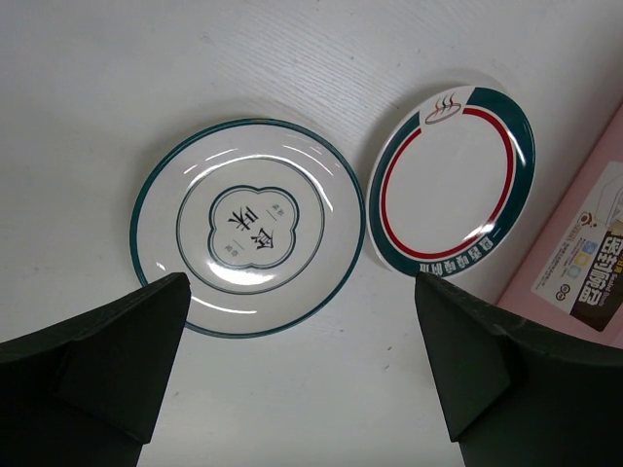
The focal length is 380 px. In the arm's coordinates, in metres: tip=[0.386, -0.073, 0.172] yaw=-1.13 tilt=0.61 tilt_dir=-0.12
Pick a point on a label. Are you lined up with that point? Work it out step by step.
Label: at (580, 279)
Going straight down, the gripper lands at: (234, 189)
Offset right in the image: about 0.308 m
Offset up in the image: about -0.100 m
Image right, in the arm's axes = (cos(yaw), sin(yaw)) = (cos(-1.13), sin(-1.13)) = (0.427, -0.904)
Image up, in the arm's axes = (-sin(yaw), cos(yaw)) = (0.904, 0.427)
Move = offset right * image right + offset up * image up = 0.308 * (0.427, -0.904) + (-0.100) * (0.904, 0.427) = (0.041, -0.321) m
Target = tip + move = (0.386, -0.073) + (0.041, -0.321) = (0.427, -0.394) m
Distance to move = sqrt(0.041^2 + (-0.321)^2) = 0.324 m
Lined up (within 0.02 m)? 0.324 >= 0.02, so no
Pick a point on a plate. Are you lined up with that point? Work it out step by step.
Plate: at (251, 208)
Going straight down, the gripper lands at: (234, 189)
Offset right in the image: about 0.012 m
Offset up in the image: about -0.017 m
Image right, in the arm's axes = (cos(yaw), sin(yaw)) = (cos(-1.13), sin(-1.13)) = (0.427, -0.904)
Image up, in the arm's axes = (-sin(yaw), cos(yaw)) = (0.904, 0.427)
Move = offset right * image right + offset up * image up = 0.012 * (0.427, -0.904) + (-0.017) * (0.904, 0.427) = (-0.010, -0.018) m
Target = tip + move = (0.386, -0.073) + (-0.010, -0.018) = (0.376, -0.091) m
Distance to move = sqrt((-0.010)^2 + (-0.018)^2) = 0.021 m
Lined up (within 0.02 m)? 0.021 >= 0.02, so no
